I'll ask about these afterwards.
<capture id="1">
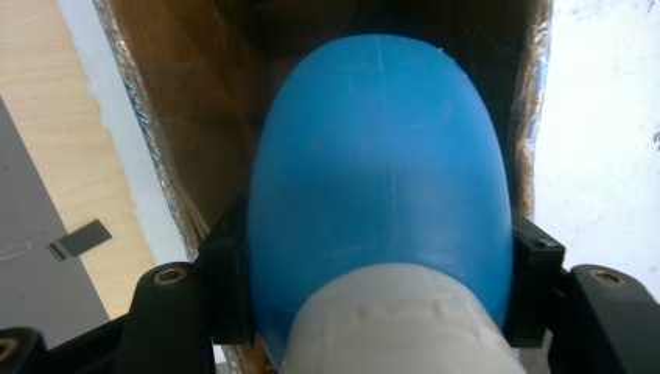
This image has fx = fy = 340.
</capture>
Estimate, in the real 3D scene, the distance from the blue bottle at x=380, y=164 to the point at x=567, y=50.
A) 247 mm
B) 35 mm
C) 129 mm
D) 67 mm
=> A
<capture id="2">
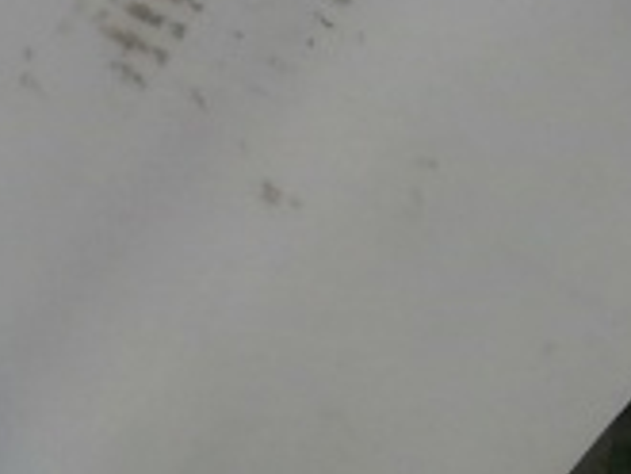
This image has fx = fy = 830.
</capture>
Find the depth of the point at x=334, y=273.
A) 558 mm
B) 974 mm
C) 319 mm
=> C
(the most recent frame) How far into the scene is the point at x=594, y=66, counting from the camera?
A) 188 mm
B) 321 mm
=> B
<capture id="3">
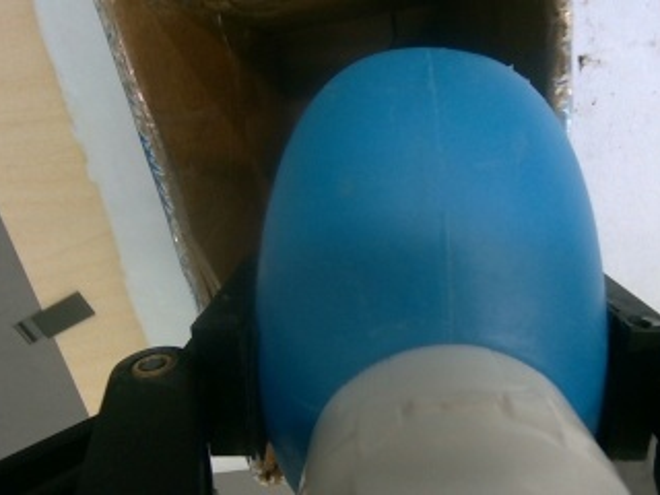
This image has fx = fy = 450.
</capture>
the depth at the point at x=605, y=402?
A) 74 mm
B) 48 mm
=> A
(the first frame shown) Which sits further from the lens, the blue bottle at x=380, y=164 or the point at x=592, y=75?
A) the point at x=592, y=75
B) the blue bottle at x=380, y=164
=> A
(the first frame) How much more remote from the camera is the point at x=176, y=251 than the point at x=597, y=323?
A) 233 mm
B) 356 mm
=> A
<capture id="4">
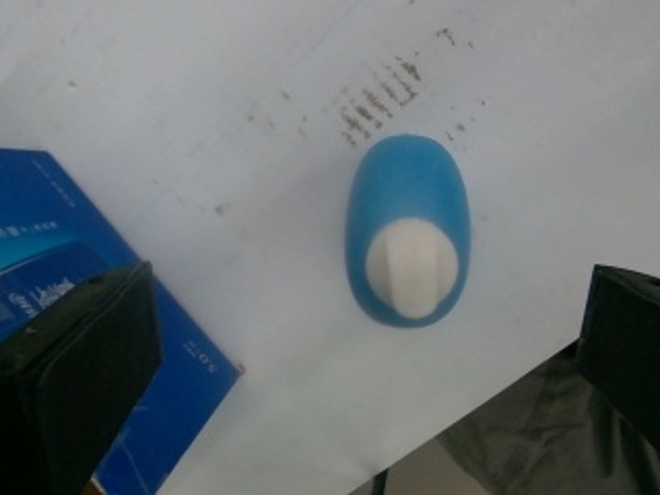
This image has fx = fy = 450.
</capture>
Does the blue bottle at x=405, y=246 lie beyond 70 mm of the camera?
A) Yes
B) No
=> A
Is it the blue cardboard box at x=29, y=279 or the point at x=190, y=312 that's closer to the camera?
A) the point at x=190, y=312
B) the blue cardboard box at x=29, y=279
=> B
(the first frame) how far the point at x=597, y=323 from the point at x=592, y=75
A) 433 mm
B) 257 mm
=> B
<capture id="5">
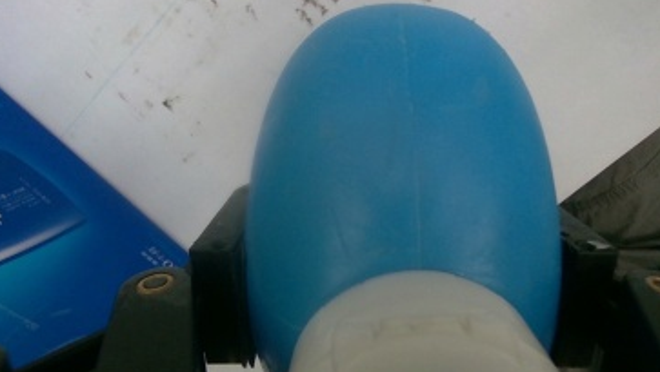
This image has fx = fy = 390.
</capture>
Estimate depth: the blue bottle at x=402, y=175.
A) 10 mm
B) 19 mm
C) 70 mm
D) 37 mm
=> C
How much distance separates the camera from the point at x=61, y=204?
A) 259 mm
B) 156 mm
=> A
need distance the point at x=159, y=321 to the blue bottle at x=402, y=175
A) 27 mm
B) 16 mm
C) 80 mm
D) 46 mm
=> D
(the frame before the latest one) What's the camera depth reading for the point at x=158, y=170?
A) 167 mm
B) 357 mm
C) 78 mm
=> B
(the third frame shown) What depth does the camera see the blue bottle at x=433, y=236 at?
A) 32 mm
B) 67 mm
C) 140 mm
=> B
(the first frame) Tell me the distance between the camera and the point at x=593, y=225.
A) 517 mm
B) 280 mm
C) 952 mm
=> B
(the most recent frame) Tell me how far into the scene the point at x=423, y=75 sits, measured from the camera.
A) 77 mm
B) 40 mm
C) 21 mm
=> A
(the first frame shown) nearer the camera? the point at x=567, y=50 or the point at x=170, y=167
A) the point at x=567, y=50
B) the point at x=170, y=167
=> B
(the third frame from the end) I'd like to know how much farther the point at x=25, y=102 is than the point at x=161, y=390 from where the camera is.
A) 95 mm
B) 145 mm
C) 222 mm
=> C
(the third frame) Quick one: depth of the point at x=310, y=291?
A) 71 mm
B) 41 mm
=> A
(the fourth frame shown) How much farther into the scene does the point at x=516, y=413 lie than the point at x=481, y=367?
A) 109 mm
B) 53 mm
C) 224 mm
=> A
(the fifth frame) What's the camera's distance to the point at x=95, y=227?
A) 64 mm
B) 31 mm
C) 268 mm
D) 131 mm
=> C
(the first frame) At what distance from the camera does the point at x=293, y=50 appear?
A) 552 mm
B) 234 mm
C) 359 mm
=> B
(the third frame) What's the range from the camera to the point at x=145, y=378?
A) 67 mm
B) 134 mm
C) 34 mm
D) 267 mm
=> A
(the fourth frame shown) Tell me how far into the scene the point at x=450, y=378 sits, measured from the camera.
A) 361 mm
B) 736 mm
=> A
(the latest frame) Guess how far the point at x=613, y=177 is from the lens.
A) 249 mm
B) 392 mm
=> B
